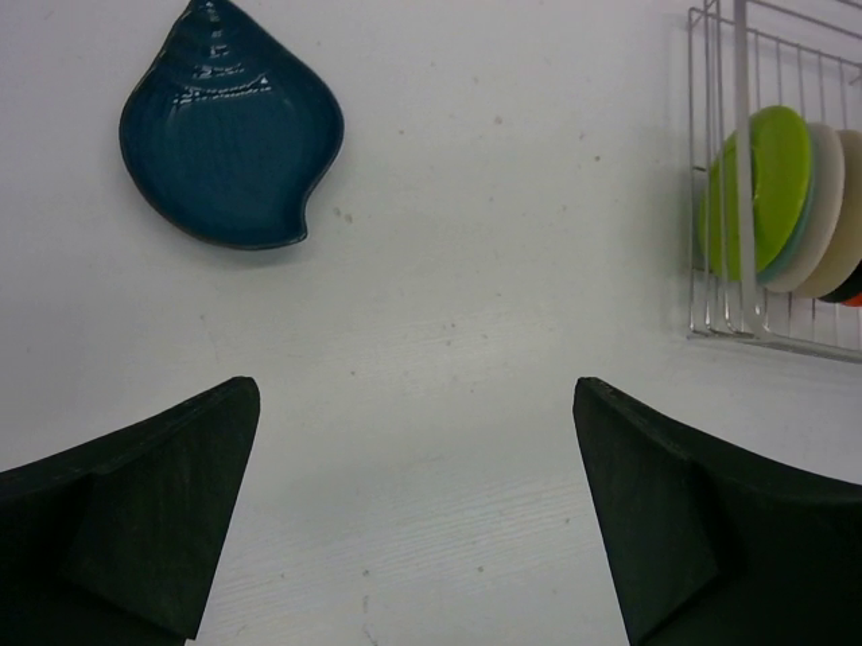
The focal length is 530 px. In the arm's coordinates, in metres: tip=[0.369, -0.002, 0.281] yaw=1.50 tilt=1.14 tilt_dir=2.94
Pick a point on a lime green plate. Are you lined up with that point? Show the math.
Lime green plate: at (765, 175)
Where the gripper would land if lowered vertically: (336, 432)
Offset right in the picture ~ 0.323 m
Offset up in the picture ~ 0.198 m
Picture right, in the arm's axes = (cos(yaw), sin(yaw)) = (cos(1.50), sin(1.50)) = (0.071, 0.997)
Picture up, in the arm's axes = (-sin(yaw), cos(yaw)) = (-0.997, 0.071)
Move = offset right * picture right + offset up * picture up = 0.323 * (0.071, 0.997) + 0.198 * (-0.997, 0.071) = (-0.174, 0.336) m
Goal = tip + move = (0.369, -0.002) + (-0.174, 0.336) = (0.195, 0.334) m
Length of the move = sqrt((-0.174)**2 + 0.336**2) = 0.378 m
Lined up (within 0.02 m)? 0.378 >= 0.02, so no
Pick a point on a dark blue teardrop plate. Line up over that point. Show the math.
Dark blue teardrop plate: at (229, 135)
Where the gripper would land if lowered vertically: (336, 432)
Offset right in the picture ~ -0.093 m
Offset up in the picture ~ 0.222 m
Picture right, in the arm's axes = (cos(yaw), sin(yaw)) = (cos(1.50), sin(1.50)) = (0.071, 0.997)
Picture up, in the arm's axes = (-sin(yaw), cos(yaw)) = (-0.997, 0.071)
Move = offset right * picture right + offset up * picture up = -0.093 * (0.071, 0.997) + 0.222 * (-0.997, 0.071) = (-0.228, -0.077) m
Goal = tip + move = (0.369, -0.002) + (-0.228, -0.077) = (0.141, -0.079) m
Length of the move = sqrt((-0.228)**2 + (-0.077)**2) = 0.241 m
Lined up before the move (within 0.02 m)? 0.241 >= 0.02, so no
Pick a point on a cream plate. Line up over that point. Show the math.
Cream plate: at (824, 202)
Where the gripper would land if lowered vertically: (336, 432)
Offset right in the picture ~ 0.354 m
Offset up in the picture ~ 0.168 m
Picture right, in the arm's axes = (cos(yaw), sin(yaw)) = (cos(1.50), sin(1.50)) = (0.071, 0.997)
Picture up, in the arm's axes = (-sin(yaw), cos(yaw)) = (-0.997, 0.071)
Move = offset right * picture right + offset up * picture up = 0.354 * (0.071, 0.997) + 0.168 * (-0.997, 0.071) = (-0.142, 0.365) m
Goal = tip + move = (0.369, -0.002) + (-0.142, 0.365) = (0.227, 0.363) m
Length of the move = sqrt((-0.142)**2 + 0.365**2) = 0.392 m
Lined up before the move (within 0.02 m)? 0.392 >= 0.02, so no
